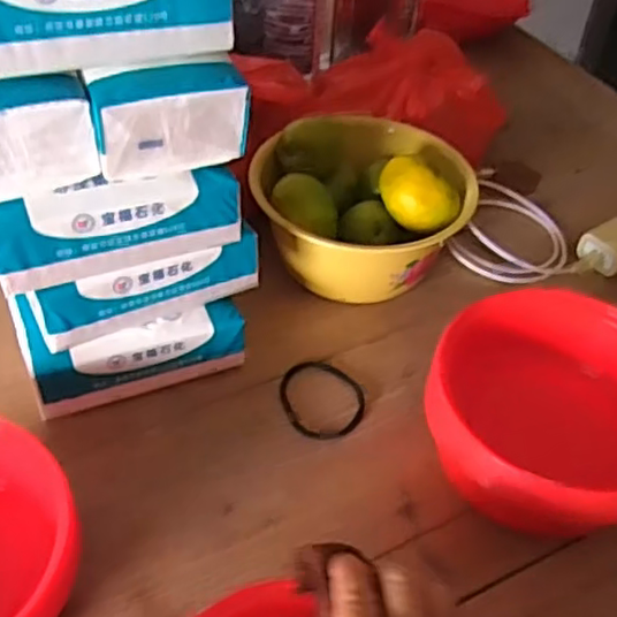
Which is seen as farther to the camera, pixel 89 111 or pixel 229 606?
pixel 89 111

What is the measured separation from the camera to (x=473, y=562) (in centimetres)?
48.8

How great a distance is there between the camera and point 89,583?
1.485 feet

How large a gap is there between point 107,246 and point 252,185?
0.600 ft

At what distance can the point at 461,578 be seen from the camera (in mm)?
482

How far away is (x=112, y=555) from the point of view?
0.47 meters

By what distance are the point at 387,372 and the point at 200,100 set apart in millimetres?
260

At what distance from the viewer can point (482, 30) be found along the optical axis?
3.198 feet

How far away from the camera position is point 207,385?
22.90 inches

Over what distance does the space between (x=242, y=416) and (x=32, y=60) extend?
27.7cm

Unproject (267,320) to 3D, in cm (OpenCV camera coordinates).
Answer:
(-3.4, 1.1, 62.1)

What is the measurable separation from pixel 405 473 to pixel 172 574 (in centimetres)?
17.6

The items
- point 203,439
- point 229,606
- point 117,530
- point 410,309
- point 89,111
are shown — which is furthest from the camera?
point 410,309

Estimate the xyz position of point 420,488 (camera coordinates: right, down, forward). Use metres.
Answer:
(0.078, 0.126, 0.522)

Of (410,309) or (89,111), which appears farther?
(410,309)

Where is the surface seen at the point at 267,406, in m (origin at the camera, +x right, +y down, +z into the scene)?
(-0.031, 0.075, 0.569)

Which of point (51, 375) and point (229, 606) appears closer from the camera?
point (229, 606)

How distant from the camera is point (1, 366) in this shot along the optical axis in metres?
0.59

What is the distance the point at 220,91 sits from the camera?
452 mm

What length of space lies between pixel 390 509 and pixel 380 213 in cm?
24.9

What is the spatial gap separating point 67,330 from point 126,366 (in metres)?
0.05

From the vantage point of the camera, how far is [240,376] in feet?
1.93

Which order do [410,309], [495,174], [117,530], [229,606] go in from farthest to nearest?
1. [495,174]
2. [410,309]
3. [117,530]
4. [229,606]
